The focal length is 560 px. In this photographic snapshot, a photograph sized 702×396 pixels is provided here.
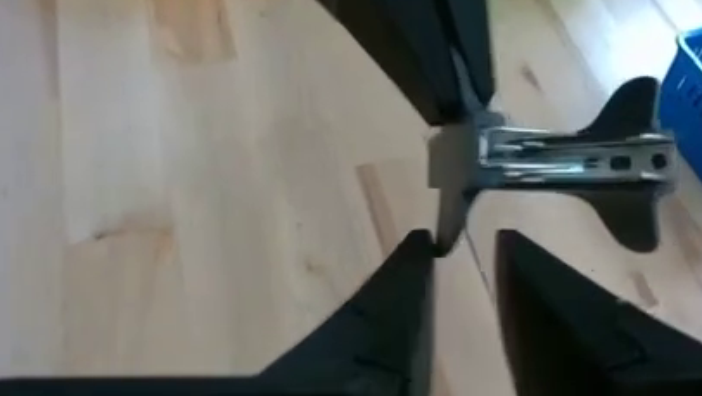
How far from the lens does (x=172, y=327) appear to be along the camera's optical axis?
0.24 m

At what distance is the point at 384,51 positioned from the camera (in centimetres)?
9.9

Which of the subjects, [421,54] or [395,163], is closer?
[421,54]

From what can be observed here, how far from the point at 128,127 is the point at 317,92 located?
0.10 meters

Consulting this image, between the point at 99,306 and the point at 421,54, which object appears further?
the point at 99,306

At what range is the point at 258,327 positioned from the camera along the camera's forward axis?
0.25 metres

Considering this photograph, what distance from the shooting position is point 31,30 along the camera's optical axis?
31.0cm

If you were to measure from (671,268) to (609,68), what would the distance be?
5.63 inches

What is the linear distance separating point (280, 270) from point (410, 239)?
0.17 m

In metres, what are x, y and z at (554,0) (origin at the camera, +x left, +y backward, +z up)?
(-0.145, -0.380, 0.140)

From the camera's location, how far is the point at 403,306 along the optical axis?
0.07m

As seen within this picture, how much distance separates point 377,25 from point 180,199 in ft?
0.65

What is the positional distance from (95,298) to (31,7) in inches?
6.78

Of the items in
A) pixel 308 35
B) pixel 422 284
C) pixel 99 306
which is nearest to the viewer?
pixel 422 284

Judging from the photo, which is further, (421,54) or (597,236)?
(597,236)

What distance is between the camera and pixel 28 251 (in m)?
0.25

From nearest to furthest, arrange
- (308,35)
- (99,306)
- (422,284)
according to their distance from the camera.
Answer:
(422,284), (99,306), (308,35)

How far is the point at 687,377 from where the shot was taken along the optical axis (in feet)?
0.17

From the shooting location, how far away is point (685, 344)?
0.06m

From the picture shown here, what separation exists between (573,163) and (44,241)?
0.23 meters

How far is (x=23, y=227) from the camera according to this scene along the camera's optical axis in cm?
25.8

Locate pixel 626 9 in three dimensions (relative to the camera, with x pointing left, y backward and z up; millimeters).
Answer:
(-203, -387, 139)

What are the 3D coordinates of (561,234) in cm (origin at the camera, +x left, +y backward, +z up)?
(-11.1, -28.7, -1.9)
